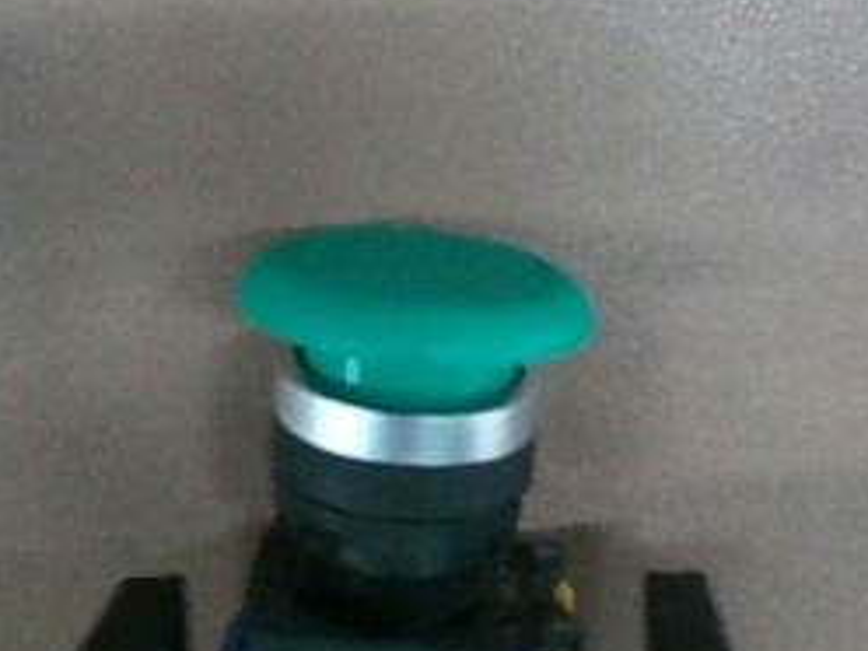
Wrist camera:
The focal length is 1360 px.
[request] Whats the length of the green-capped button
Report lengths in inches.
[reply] 1.4 inches
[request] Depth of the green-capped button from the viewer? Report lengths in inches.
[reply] 5.4 inches
